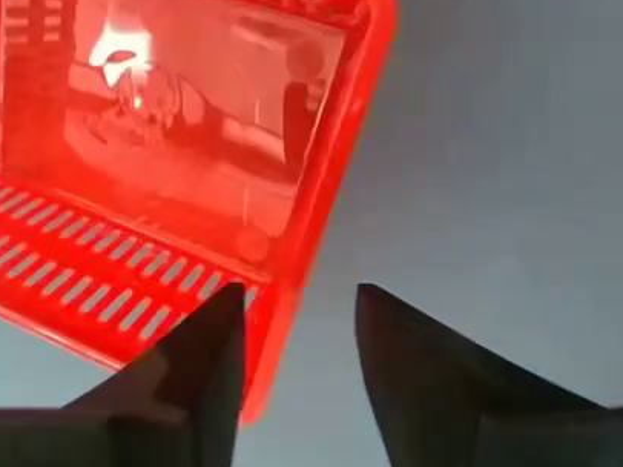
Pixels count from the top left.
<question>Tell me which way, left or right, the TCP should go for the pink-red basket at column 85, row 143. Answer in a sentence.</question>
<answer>To line up with the pink-red basket at column 85, row 143, the gripper must shift left.</answer>
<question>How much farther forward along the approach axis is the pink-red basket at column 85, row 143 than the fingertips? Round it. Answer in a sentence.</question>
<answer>The axial distance from the jaws to the pink-red basket at column 85, row 143 is 9 cm.</answer>
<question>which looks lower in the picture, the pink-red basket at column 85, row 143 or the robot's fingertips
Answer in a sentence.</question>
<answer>The robot's fingertips are lower in the picture.</answer>
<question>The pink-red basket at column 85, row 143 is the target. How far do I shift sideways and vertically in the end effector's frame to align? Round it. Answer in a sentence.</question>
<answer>In the end effector's frame, pointing the fingers straight at the pink-red basket at column 85, row 143 calls for a shift of 8 cm left and 2 cm up.</answer>
